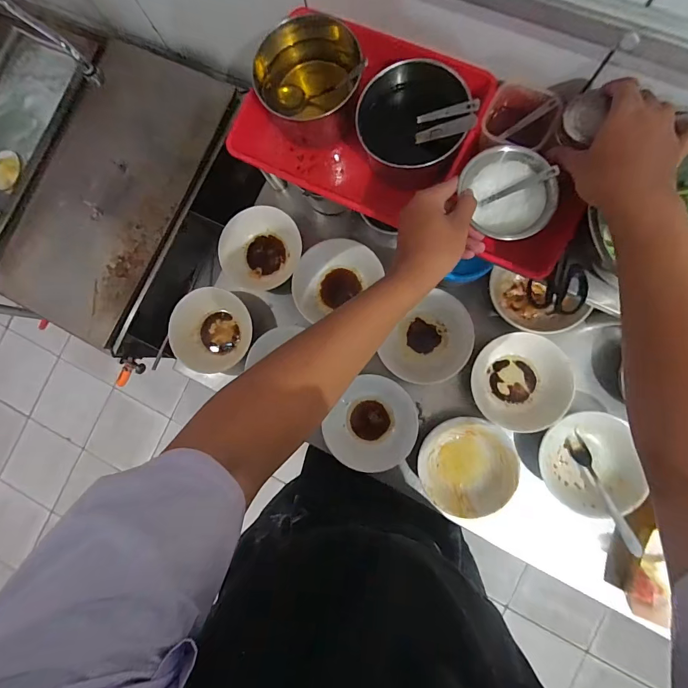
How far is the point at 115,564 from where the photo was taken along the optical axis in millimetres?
219

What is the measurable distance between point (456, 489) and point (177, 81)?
0.99 metres

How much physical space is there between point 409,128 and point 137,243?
56.3cm

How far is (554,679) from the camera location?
4.403 ft

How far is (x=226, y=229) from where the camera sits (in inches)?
26.80

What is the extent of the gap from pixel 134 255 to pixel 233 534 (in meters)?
0.65

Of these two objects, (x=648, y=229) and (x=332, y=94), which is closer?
(x=648, y=229)

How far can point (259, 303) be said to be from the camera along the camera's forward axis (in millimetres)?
694

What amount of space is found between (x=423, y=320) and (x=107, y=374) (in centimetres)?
183.2

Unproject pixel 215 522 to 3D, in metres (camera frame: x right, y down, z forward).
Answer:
(-0.096, 0.133, 0.281)

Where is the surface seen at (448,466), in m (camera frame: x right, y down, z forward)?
(0.177, 0.208, 0.645)

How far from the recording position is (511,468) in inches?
23.93

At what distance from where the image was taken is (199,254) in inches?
32.46

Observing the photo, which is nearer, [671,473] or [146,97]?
[671,473]

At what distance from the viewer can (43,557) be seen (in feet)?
0.75

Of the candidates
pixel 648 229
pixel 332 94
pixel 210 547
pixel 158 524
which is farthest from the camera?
pixel 332 94

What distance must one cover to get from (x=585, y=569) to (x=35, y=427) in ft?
6.71

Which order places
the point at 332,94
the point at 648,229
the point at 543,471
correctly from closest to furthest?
the point at 648,229 < the point at 332,94 < the point at 543,471

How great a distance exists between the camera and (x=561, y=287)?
506mm

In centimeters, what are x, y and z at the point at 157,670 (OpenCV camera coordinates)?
(-9.9, 17.3, 20.0)

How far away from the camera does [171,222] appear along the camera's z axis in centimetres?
75.1

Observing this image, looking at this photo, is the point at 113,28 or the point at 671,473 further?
the point at 113,28

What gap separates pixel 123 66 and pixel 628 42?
0.88 m
